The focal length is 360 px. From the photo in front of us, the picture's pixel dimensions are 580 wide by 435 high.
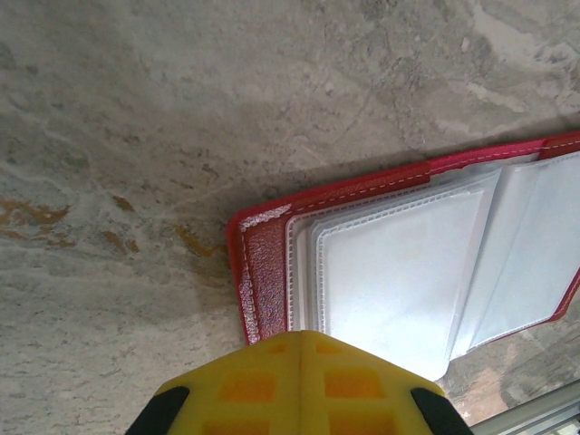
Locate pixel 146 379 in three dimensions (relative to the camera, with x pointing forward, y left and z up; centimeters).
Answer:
(10.3, 4.3, -4.7)

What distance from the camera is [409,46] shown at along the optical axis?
0.08 meters

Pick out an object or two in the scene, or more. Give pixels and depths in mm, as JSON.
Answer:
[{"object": "open card holder", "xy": [265, 272], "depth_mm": 95}]

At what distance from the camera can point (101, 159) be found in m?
0.07

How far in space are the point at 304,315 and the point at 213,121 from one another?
2.52 inches

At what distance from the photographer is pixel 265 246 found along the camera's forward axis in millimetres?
91

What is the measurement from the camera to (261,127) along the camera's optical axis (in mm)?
78

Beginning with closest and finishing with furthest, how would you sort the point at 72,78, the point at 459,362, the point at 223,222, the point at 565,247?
1. the point at 72,78
2. the point at 223,222
3. the point at 565,247
4. the point at 459,362

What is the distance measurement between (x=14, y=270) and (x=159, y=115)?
45 mm

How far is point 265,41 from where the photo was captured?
0.07m

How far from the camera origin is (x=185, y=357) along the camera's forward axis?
10.5 cm

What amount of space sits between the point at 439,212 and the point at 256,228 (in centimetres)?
5.5

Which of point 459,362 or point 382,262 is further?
point 459,362

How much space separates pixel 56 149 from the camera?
66 mm

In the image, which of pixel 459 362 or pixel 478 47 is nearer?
pixel 478 47

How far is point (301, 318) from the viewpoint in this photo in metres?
0.11

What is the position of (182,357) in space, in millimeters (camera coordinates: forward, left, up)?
(104, 33, -41)
